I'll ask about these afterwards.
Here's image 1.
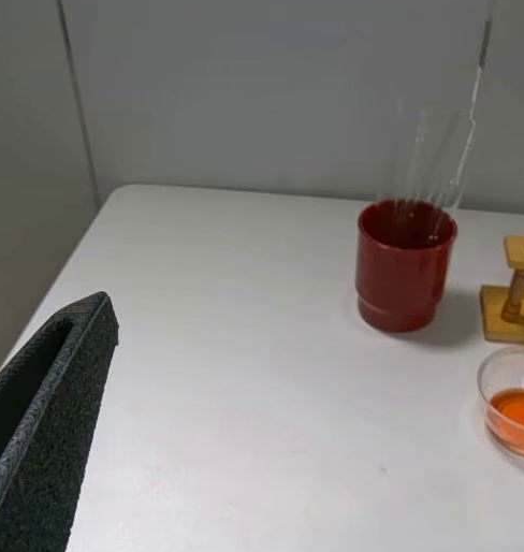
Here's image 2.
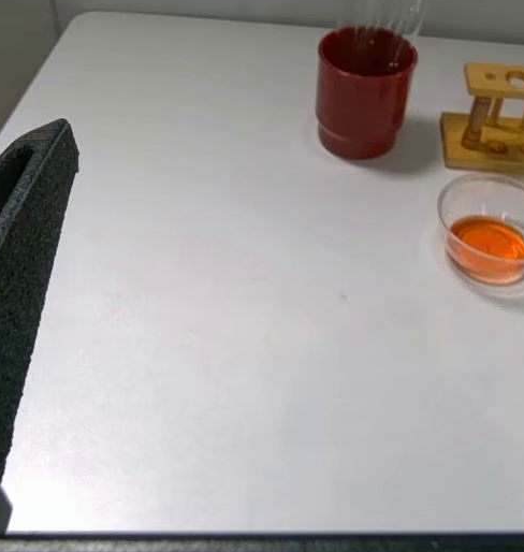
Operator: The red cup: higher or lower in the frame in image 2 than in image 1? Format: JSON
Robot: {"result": "higher"}
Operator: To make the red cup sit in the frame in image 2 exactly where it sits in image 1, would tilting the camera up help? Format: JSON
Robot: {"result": "yes"}
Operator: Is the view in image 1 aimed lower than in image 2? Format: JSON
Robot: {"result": "no"}
